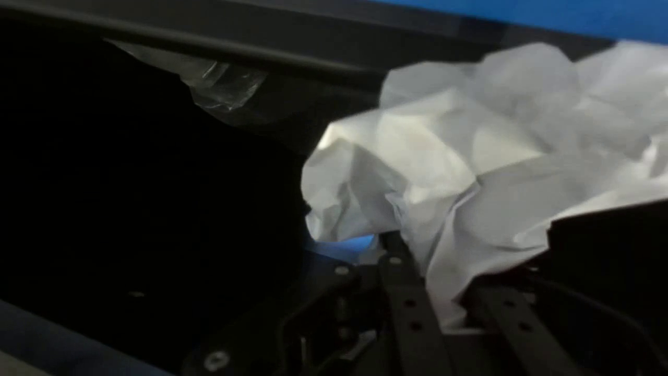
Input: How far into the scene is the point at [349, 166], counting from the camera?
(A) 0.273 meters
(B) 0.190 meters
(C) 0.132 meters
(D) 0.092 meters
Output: (C) 0.132 meters
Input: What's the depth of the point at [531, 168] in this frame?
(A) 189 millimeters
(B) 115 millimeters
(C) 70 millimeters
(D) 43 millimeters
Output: (B) 115 millimeters
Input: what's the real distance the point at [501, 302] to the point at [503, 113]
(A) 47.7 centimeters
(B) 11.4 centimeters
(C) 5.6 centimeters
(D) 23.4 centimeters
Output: (C) 5.6 centimeters
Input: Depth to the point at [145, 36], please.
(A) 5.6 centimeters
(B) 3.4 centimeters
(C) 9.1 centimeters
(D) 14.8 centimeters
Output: (D) 14.8 centimeters
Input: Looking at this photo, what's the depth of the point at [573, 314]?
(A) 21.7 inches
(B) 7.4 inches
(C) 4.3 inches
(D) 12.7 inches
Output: (C) 4.3 inches
